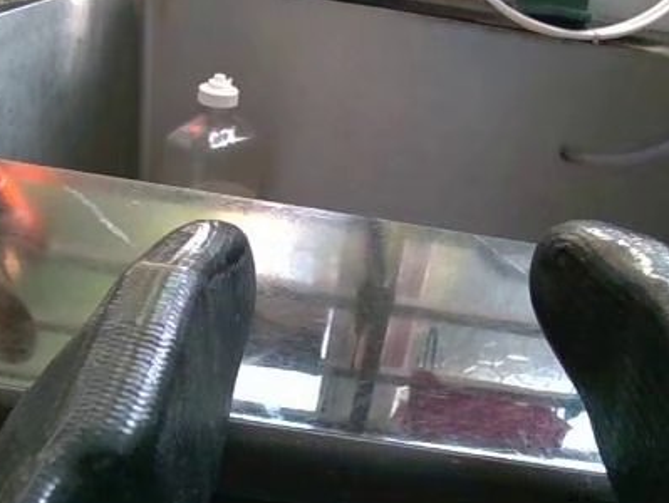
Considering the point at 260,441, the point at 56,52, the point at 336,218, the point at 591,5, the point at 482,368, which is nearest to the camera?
the point at 260,441

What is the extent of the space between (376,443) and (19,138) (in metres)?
0.36

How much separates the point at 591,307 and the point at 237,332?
51mm

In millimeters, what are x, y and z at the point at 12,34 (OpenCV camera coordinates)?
(-177, -120, 367)

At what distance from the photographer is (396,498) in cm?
10.8

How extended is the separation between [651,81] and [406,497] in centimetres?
54.4

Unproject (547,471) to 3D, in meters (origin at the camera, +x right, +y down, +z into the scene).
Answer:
(0.033, 0.034, 0.107)

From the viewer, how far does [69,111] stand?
45.4 centimetres

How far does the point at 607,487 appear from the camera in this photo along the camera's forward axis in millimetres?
104

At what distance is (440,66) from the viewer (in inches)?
22.21

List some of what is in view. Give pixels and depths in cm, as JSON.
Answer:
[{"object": "bottle", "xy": [212, 140], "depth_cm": 49.9}]

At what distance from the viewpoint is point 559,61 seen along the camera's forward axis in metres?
0.55

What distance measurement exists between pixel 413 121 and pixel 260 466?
513mm

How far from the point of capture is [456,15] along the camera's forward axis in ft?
1.77

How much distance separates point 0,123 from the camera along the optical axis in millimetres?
371

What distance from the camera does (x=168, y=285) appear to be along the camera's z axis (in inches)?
2.97

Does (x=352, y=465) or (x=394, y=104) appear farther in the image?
(x=394, y=104)

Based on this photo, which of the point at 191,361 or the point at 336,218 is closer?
the point at 191,361
